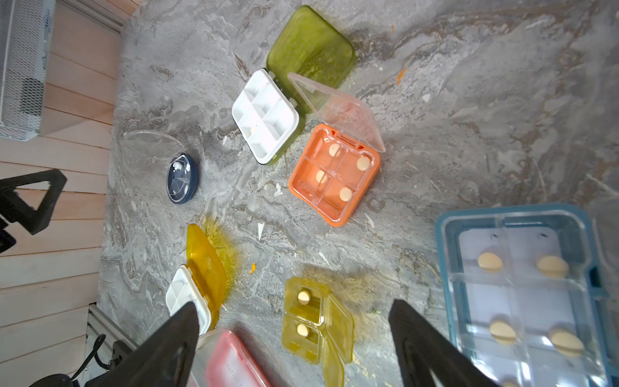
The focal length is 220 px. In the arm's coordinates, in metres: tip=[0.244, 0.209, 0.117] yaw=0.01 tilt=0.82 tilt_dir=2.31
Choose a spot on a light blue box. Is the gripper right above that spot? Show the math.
Light blue box: at (523, 285)
Where the gripper would land: (371, 269)
Gap right in the picture: about 0.091 m
Gap up in the picture: about 0.003 m
Picture right, in the arm's axes = (cos(yaw), sin(yaw)) = (cos(0.01), sin(0.01)) = (1.000, 0.010)
Picture up, in the arm's axes = (-sin(yaw), cos(yaw)) = (-0.010, 1.000)
Move = gap right * picture right + gap up * picture up = 0.091 * (1.000, 0.010) + 0.003 * (-0.010, 1.000) = (0.091, 0.004) m
Goal = tip + move = (0.244, 0.209) + (0.091, 0.004) = (0.335, 0.213) m
Length of the move = sqrt(0.091^2 + 0.004^2) = 0.091 m
Lined up (within 0.02 m)? 0.091 >= 0.02, so no
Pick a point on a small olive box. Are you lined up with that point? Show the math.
Small olive box: at (315, 321)
Where the gripper would land: (371, 269)
Gap right in the picture: about -0.040 m
Gap up in the picture: about -0.041 m
Picture right, in the arm's axes = (cos(yaw), sin(yaw)) = (cos(0.01), sin(0.01)) = (1.000, 0.010)
Picture up, in the arm's axes = (-sin(yaw), cos(yaw)) = (-0.010, 1.000)
Move = gap right * picture right + gap up * picture up = -0.040 * (1.000, 0.010) + (-0.041) * (-0.010, 1.000) = (-0.040, -0.041) m
Goal = tip + move = (0.244, 0.209) + (-0.040, -0.041) = (0.204, 0.168) m
Length of the move = sqrt((-0.040)^2 + (-0.041)^2) = 0.057 m
Lined up (within 0.02 m)? 0.057 >= 0.02, so no
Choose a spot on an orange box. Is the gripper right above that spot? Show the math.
Orange box: at (333, 173)
Where the gripper would land: (371, 269)
Gap right in the picture: about -0.028 m
Gap up in the picture: about 0.076 m
Picture right, in the arm's axes = (cos(yaw), sin(yaw)) = (cos(0.01), sin(0.01)) = (1.000, 0.010)
Picture up, in the arm's axes = (-sin(yaw), cos(yaw)) = (-0.010, 1.000)
Move = gap right * picture right + gap up * picture up = -0.028 * (1.000, 0.010) + 0.076 * (-0.010, 1.000) = (-0.029, 0.076) m
Goal = tip + move = (0.244, 0.209) + (-0.029, 0.076) = (0.215, 0.285) m
Length of the move = sqrt((-0.029)^2 + 0.076^2) = 0.081 m
Lined up (within 0.02 m)? 0.081 >= 0.02, so no
